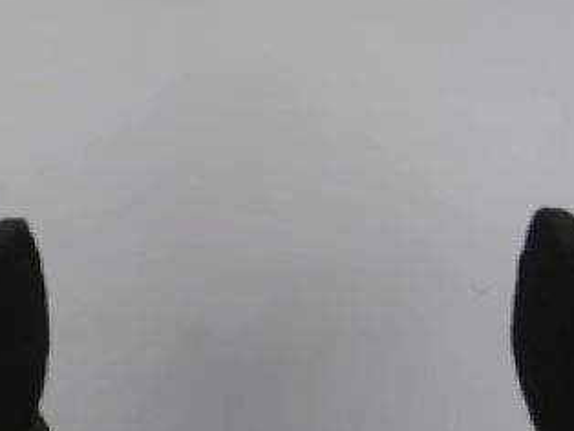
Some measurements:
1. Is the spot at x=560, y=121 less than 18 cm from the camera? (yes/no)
no
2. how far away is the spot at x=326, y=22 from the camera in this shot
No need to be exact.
44 cm
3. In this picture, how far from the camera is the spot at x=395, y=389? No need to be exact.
35 cm
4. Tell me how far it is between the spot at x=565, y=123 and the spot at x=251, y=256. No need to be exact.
16 cm
